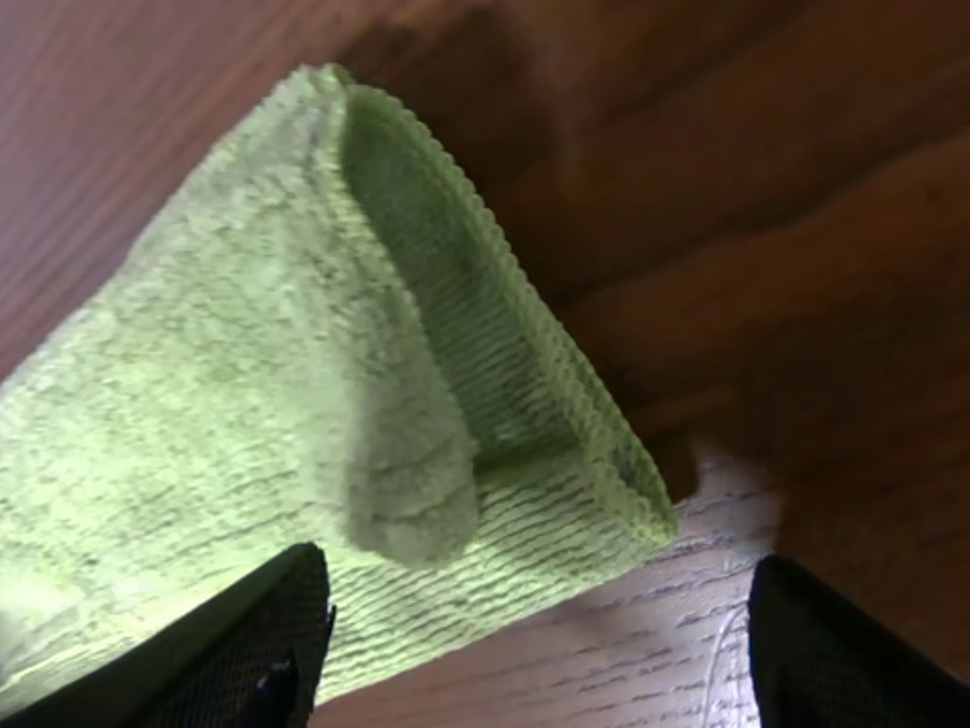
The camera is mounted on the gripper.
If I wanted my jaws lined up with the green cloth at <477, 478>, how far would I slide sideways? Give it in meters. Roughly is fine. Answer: 0.01 meters to the left
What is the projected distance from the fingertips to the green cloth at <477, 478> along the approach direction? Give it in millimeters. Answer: 21 millimeters
